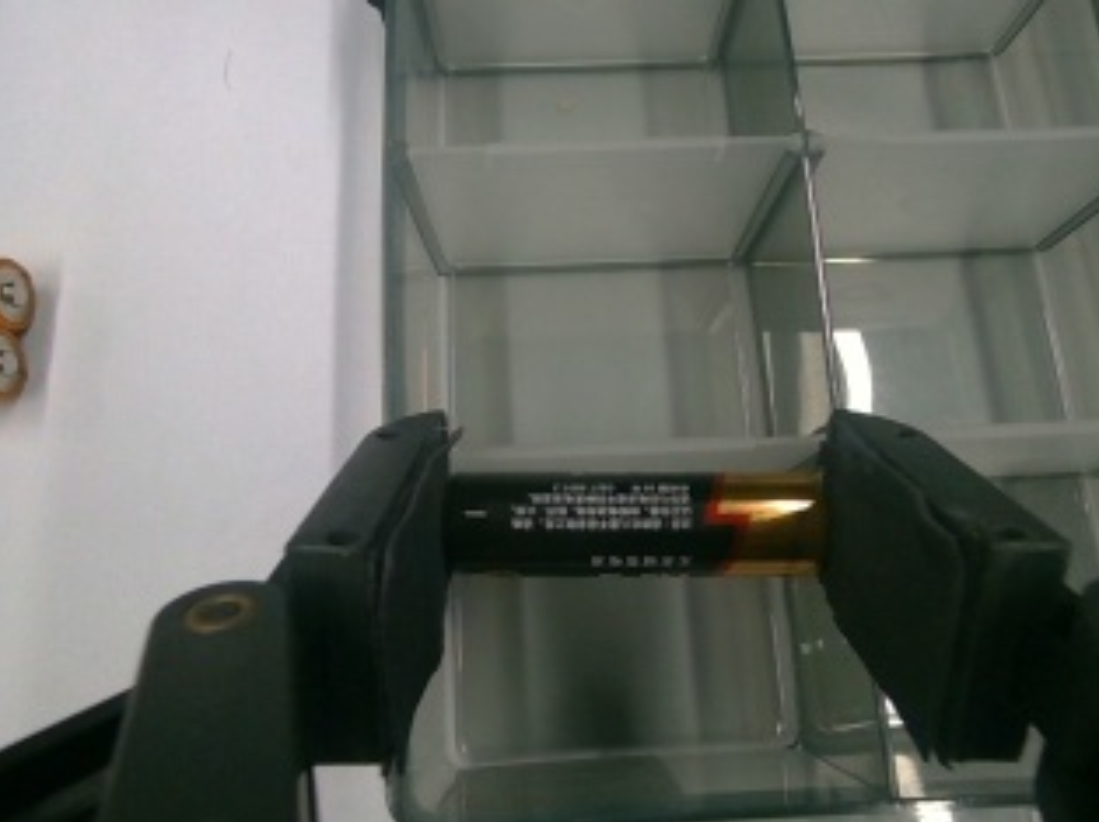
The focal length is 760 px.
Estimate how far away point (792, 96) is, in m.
0.124
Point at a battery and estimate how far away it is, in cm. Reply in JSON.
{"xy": [635, 522], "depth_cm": 8.7}
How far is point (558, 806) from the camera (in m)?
0.100
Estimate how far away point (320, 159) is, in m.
0.165
